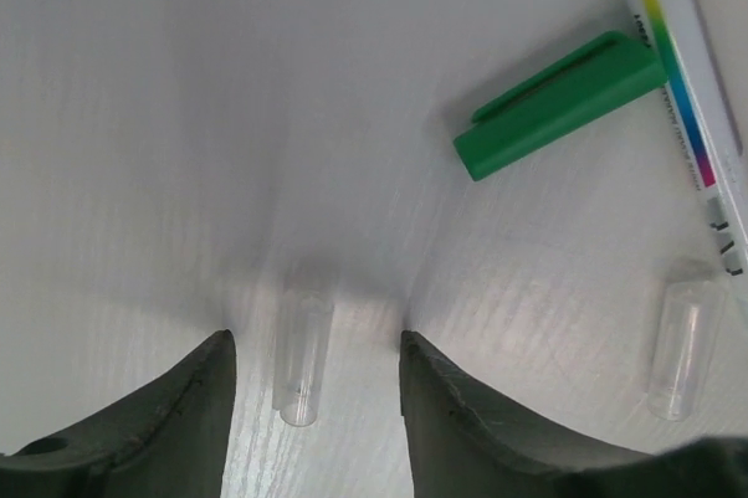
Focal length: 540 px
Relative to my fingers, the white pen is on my right.
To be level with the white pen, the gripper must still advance 1.0 centimetres.
